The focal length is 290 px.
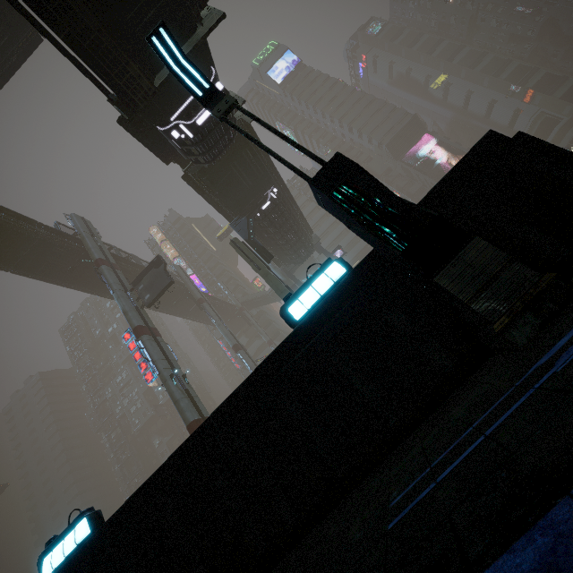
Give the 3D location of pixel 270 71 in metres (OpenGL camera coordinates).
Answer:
(-4.16, 57.21, -76.12)

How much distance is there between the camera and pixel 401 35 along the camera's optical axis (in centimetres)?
7862

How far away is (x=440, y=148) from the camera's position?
2479 inches

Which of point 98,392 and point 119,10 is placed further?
point 98,392

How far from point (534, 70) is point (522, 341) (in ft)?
307

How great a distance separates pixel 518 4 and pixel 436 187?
10384 cm

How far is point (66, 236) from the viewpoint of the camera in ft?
93.0

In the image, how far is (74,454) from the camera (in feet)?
252

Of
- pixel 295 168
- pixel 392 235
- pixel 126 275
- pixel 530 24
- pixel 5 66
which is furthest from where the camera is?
pixel 530 24

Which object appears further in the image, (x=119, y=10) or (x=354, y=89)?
(x=354, y=89)

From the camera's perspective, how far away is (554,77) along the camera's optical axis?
61.4 metres

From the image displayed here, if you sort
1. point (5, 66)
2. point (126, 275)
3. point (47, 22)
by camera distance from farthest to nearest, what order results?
point (126, 275), point (5, 66), point (47, 22)

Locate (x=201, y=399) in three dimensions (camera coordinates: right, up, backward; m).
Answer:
(-21.45, -28.71, -72.62)

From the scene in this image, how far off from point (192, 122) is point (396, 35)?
317 feet

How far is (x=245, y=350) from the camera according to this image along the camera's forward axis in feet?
124

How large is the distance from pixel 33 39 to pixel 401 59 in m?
90.8

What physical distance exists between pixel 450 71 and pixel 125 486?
127983 mm

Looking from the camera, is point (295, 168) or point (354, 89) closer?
point (295, 168)

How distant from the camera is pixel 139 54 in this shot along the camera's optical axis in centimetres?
1054

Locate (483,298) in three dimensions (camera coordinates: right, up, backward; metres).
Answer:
(1.95, -0.12, -2.83)

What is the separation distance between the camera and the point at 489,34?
74.7 metres

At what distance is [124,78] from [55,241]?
23.6m

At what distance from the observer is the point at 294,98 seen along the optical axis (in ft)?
249
